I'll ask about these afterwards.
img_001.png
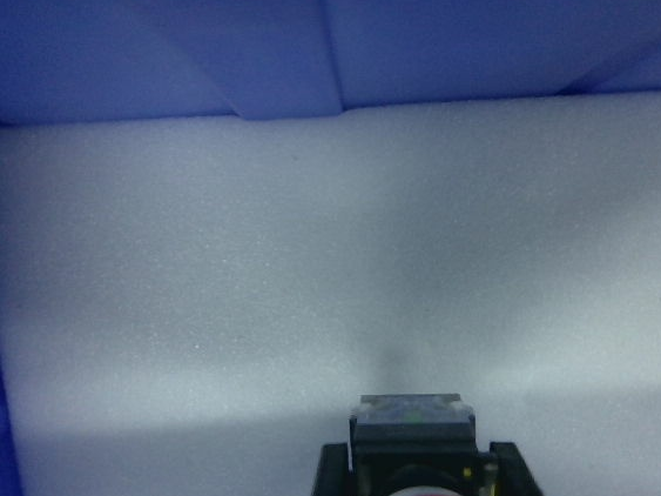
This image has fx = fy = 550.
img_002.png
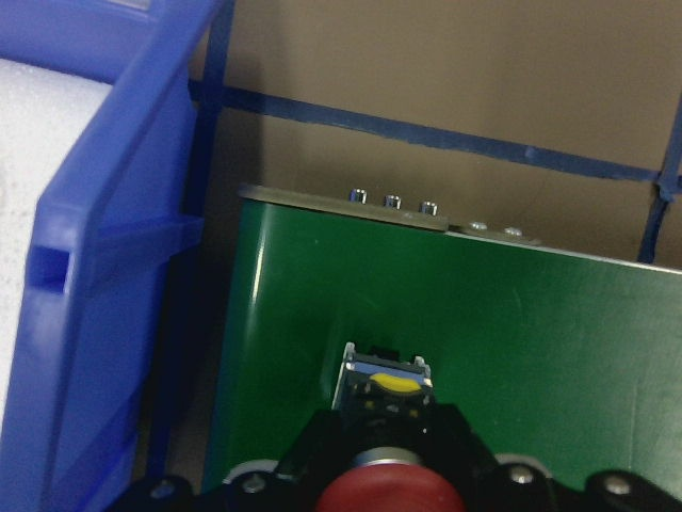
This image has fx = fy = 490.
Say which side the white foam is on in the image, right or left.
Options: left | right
left
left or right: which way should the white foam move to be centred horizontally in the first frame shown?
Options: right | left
right
